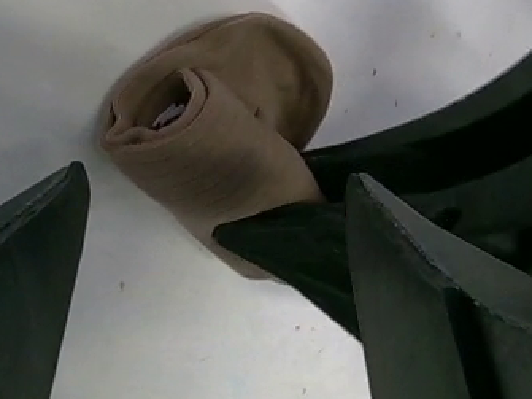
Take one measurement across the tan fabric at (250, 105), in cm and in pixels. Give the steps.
Physical size ≈ 7.9 cm
Edge pixels: (166, 207), (308, 36)
Size in pixels = √((308 - 166)² + (207 - 36)²) = 222 px
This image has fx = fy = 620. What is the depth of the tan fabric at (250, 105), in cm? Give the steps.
Distance from the camera = focal length · physical size / size in pixels = 620 · 7.9 / 222 = 22.1 cm
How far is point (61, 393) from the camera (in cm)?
22.4
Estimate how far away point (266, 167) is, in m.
0.20
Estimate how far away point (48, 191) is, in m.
0.12
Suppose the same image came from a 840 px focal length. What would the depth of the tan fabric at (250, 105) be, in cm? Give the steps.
Distance from the camera = focal length · physical size / size in pixels = 840 · 7.9 / 222 = 29.9 cm
